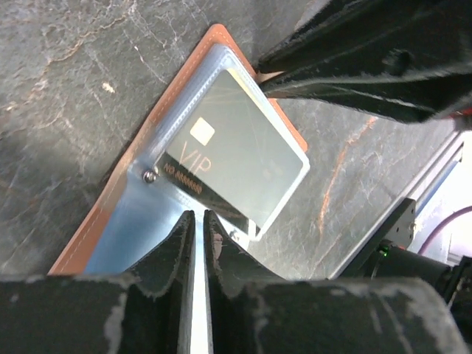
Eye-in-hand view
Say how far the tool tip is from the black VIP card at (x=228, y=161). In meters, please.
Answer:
About 0.031 m from the black VIP card at (x=228, y=161).
